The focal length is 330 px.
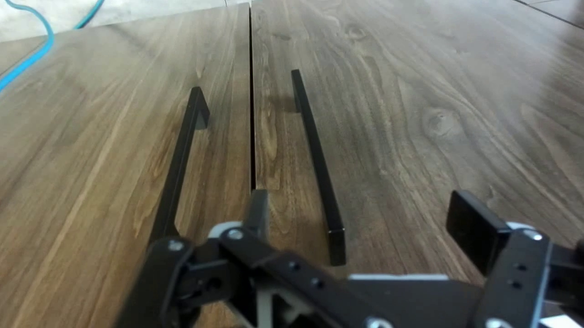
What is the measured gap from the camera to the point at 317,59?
47.1 centimetres

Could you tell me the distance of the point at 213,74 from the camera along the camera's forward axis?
489 mm

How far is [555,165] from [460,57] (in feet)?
0.691

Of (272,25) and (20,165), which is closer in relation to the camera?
(20,165)

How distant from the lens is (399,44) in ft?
1.549

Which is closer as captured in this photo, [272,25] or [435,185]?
[435,185]

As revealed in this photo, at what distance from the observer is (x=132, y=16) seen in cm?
80.3

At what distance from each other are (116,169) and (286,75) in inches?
9.30

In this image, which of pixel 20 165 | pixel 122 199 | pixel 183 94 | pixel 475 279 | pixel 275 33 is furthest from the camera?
pixel 275 33

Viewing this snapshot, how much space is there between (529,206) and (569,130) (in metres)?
0.107

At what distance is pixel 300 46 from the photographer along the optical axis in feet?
1.710

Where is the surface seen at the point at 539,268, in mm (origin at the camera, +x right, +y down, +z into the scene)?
(67, 28, 91)

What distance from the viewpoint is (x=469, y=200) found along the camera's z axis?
14.3cm

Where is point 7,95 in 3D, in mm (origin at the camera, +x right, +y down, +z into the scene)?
(-448, -109, 530)

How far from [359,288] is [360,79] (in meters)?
0.353

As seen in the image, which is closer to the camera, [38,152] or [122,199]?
[122,199]

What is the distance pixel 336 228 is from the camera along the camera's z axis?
0.643 ft

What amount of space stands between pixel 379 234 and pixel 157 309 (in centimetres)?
17.2

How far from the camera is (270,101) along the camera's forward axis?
0.398 meters

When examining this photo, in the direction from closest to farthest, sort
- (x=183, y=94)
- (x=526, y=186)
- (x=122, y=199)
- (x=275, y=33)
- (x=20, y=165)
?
(x=526, y=186) → (x=122, y=199) → (x=20, y=165) → (x=183, y=94) → (x=275, y=33)

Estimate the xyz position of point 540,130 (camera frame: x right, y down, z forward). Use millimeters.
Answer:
(213, -29, 287)

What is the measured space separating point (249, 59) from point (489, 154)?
372 millimetres

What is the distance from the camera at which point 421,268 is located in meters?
0.203
